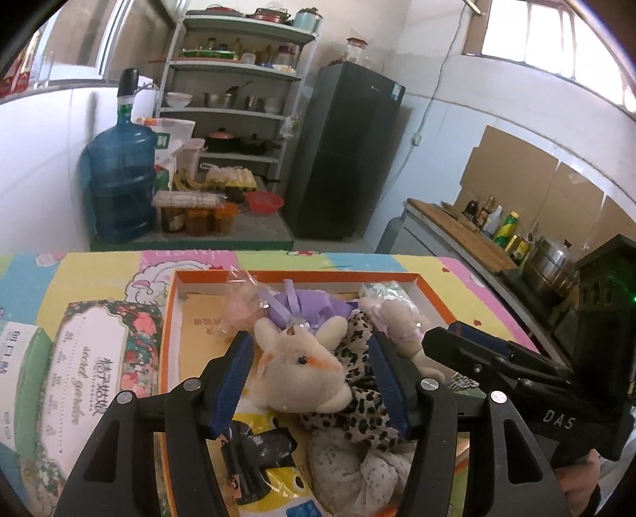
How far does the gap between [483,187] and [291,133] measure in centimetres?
135.9

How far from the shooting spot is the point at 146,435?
2.11 inches

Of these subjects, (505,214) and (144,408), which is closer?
(144,408)

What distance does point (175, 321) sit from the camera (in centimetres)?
18.1

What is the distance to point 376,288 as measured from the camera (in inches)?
10.68

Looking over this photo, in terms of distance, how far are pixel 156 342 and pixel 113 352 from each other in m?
0.034

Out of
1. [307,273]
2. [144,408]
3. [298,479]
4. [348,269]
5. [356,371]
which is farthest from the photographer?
[348,269]

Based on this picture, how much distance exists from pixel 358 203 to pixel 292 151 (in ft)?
2.425

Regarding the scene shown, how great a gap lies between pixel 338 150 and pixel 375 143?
1.078 ft

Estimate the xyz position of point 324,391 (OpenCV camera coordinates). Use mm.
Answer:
(6, 66, 124)

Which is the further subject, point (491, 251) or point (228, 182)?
point (228, 182)

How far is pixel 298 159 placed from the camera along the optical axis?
191.6cm

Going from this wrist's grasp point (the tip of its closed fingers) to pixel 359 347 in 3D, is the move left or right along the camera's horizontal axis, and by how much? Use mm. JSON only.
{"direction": "right", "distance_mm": 32}

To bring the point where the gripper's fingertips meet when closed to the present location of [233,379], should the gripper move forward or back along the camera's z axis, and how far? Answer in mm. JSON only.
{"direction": "back", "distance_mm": 44}

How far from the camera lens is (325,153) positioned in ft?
5.404

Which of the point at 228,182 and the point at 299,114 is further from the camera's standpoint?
the point at 299,114

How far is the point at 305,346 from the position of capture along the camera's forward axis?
0.137 m

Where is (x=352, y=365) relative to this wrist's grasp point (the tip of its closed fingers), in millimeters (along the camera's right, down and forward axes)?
(26, 27, 24)

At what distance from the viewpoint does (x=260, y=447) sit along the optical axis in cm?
10.9

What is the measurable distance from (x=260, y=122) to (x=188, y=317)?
2.027 m

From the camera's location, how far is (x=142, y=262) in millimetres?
241

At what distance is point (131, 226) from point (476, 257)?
127.9 centimetres

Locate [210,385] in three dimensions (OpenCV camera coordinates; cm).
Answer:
(-3.7, 4.0, 7.5)

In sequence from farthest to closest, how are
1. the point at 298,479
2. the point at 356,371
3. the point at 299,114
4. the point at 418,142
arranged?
the point at 299,114 > the point at 418,142 > the point at 356,371 > the point at 298,479

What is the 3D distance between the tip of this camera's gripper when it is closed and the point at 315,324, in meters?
0.030

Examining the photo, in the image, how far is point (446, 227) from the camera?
94.1cm

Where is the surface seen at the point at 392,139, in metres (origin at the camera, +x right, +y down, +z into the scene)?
(0.707, -1.177, 1.875)
